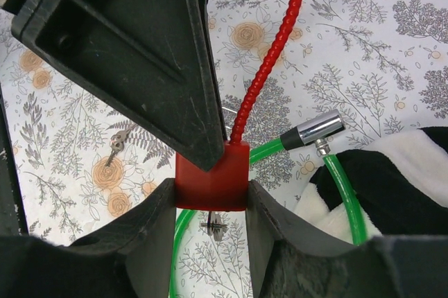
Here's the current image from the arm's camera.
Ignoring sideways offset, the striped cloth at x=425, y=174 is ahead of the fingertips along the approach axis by 6.5 centimeters.
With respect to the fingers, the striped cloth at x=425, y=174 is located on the right.
